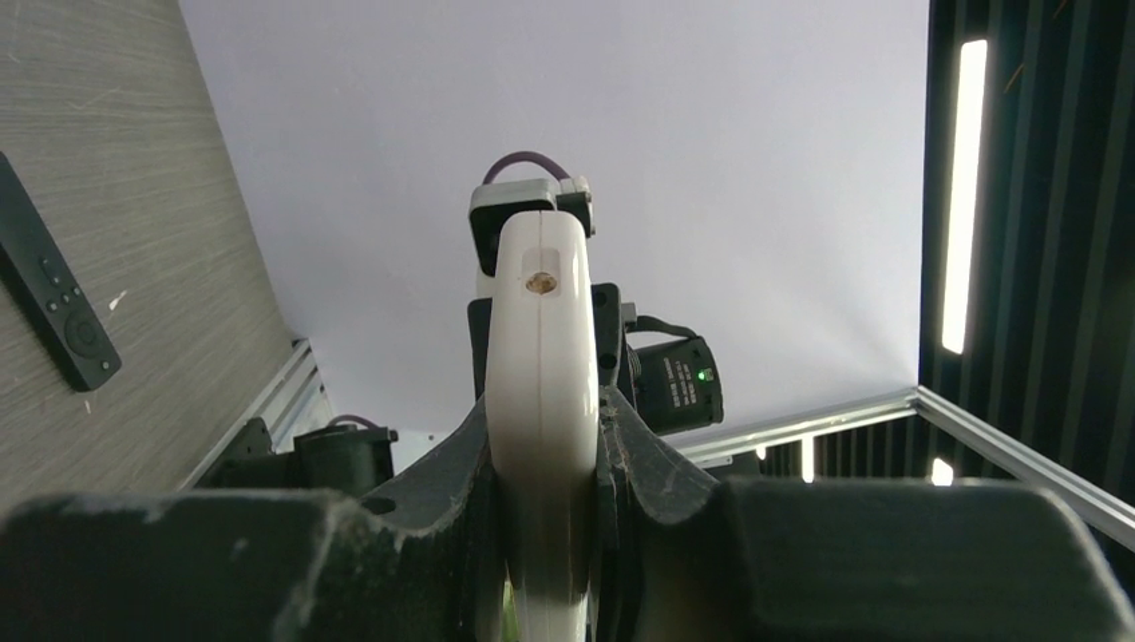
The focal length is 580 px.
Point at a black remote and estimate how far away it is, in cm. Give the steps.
Location: (54, 296)
Edges: (11, 292), (64, 262)
Size in pixels = sqrt((64 - 11)^2 + (292 - 262)^2) = 61 px
Physical size: about 3.5 cm
Distance from the camera = focal length * physical size / size in pixels = 580 * 3.5 / 61 = 33.3 cm
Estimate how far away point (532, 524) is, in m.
0.086
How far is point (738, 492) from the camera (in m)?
0.038
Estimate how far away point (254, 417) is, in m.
0.592
